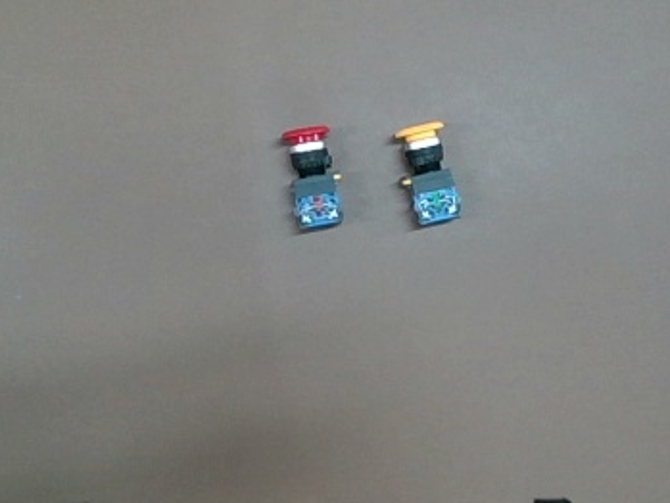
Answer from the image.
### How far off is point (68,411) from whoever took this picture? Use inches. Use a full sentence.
Seen from the camera, point (68,411) lies at a depth of 23.9 in.

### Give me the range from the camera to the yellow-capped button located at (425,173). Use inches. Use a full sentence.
The distance from the camera to the yellow-capped button located at (425,173) is 22.5 in.

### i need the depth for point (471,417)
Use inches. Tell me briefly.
The camera's distance to point (471,417) comes out to 23.8 in.

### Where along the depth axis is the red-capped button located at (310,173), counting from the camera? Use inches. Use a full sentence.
By my estimate, the red-capped button located at (310,173) is 23.0 in from the camera.

